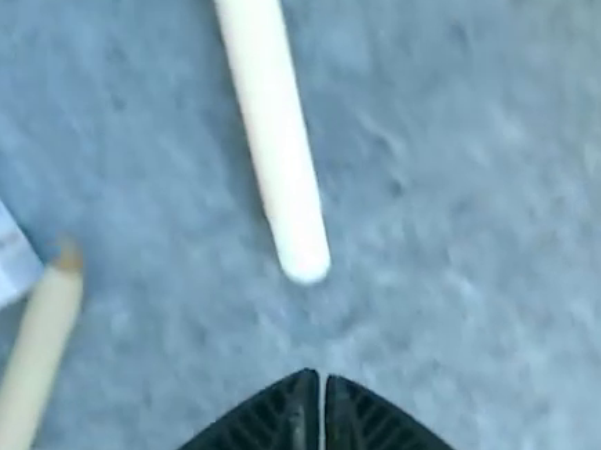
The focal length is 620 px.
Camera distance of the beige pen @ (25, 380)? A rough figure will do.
6 inches

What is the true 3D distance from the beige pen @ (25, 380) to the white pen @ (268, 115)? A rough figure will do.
3 inches

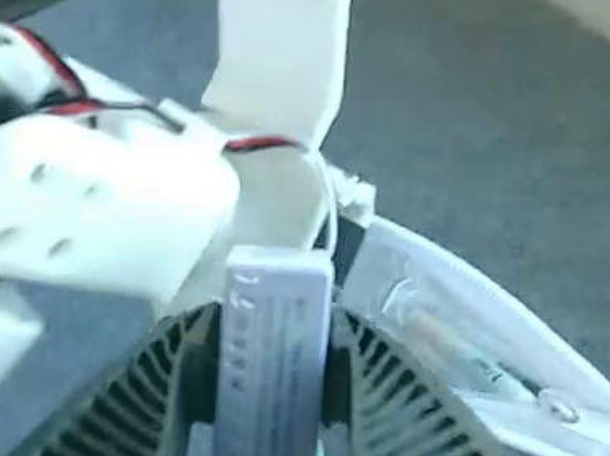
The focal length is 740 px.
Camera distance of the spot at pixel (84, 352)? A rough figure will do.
17 inches

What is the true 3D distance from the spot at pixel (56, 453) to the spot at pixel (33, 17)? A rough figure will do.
24 inches

